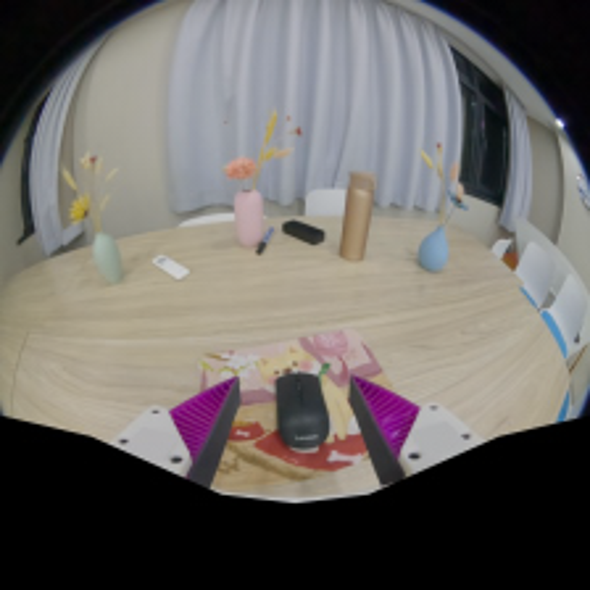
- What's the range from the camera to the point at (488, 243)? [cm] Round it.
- 163 centimetres
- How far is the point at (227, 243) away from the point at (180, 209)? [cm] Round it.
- 59 centimetres
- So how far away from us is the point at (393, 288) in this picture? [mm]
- 475 millimetres
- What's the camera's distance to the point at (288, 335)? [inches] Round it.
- 14 inches
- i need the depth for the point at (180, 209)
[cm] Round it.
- 97 centimetres
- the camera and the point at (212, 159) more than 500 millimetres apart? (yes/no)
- yes
